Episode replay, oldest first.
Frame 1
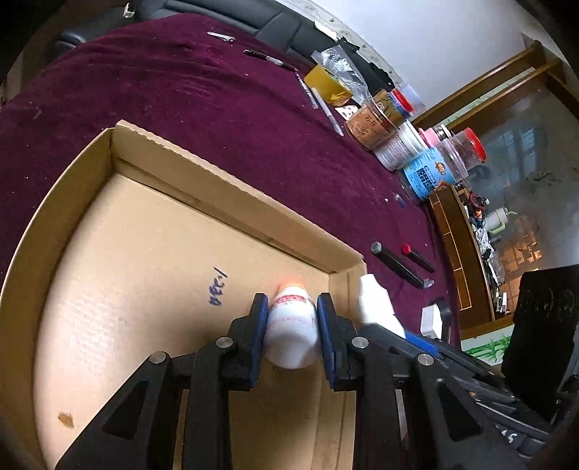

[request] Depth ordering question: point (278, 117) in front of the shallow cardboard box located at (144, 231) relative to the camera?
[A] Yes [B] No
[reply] B
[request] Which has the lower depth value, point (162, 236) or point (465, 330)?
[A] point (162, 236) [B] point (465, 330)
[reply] A
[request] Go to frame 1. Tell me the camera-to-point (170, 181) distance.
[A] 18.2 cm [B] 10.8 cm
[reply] B
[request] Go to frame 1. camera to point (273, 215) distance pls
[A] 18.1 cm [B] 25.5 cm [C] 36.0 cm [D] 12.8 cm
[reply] D
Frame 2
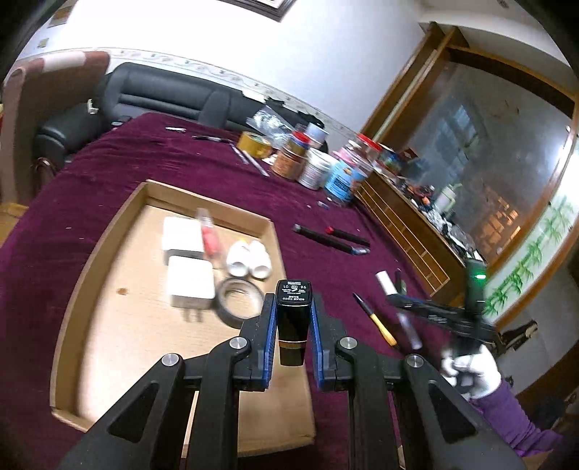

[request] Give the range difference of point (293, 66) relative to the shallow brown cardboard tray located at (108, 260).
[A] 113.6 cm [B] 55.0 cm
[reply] A
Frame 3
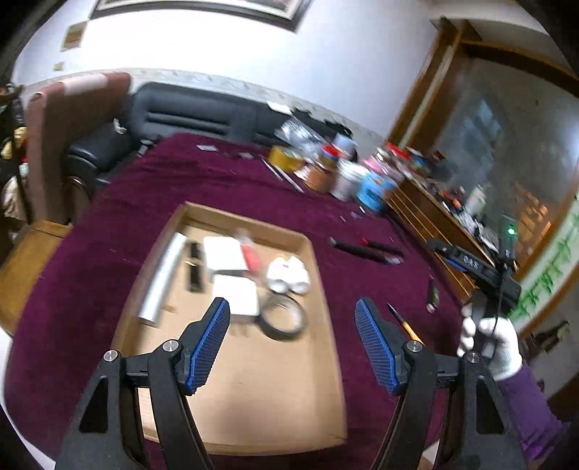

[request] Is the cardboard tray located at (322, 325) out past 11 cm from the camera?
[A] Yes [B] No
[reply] A
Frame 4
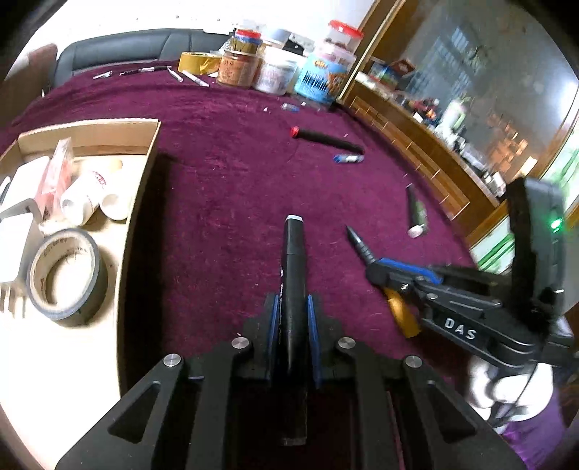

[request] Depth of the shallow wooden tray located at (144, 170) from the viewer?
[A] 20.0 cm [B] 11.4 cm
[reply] B
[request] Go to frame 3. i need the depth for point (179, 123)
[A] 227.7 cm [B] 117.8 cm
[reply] B
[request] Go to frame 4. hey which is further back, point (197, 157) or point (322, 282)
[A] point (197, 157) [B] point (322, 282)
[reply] A
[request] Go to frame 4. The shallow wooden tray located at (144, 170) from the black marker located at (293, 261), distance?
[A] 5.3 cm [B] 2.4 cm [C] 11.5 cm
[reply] C
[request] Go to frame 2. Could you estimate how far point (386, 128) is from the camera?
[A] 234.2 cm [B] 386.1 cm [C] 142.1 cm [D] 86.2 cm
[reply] C
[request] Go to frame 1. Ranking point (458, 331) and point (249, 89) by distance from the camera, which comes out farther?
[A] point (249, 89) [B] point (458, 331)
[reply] B
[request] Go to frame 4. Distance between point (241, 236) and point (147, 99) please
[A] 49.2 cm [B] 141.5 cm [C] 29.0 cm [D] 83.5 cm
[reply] C
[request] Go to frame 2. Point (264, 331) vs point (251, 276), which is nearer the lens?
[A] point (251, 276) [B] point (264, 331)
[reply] B
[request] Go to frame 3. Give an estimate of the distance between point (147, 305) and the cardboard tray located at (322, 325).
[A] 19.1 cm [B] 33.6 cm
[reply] A
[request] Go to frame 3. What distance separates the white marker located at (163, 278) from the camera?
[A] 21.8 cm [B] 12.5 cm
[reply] A
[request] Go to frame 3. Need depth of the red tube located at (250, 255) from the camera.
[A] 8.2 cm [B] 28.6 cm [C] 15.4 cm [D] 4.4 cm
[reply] B
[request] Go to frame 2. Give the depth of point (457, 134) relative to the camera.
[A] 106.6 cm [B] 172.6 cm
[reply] A
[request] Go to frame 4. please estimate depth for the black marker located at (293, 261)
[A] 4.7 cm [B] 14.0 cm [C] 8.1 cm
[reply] B
